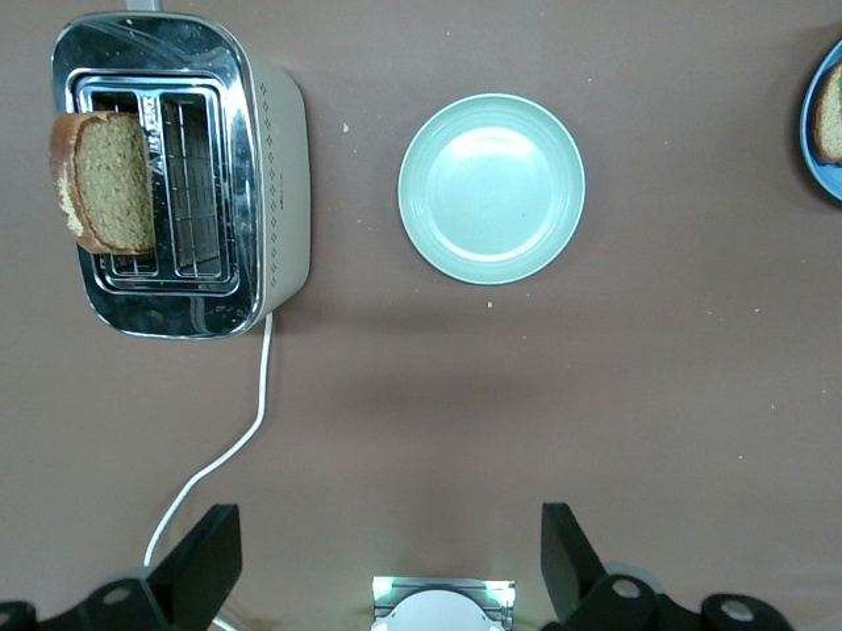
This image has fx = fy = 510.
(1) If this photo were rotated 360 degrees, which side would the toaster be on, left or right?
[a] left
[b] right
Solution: [a] left
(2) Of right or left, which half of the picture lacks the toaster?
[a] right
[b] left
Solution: [a] right
